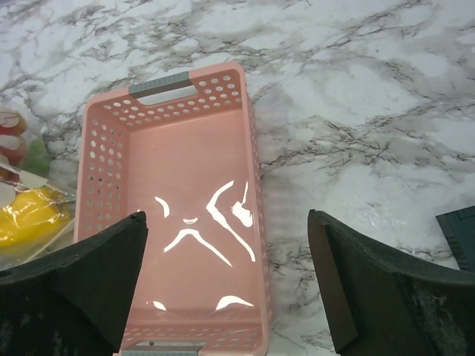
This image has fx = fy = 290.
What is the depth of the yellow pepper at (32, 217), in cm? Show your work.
Physical size ≈ 6.2 cm
Endpoints: (28, 190), (37, 240)
Size in pixels = √((37 - 28)² + (240 - 190)²) = 51 px
Distance from the camera = focal length × physical size / size in pixels = 290 × 6.2 / 51 = 35.3 cm
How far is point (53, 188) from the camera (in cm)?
36.6
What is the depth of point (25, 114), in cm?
51.1
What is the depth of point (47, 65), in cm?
52.7
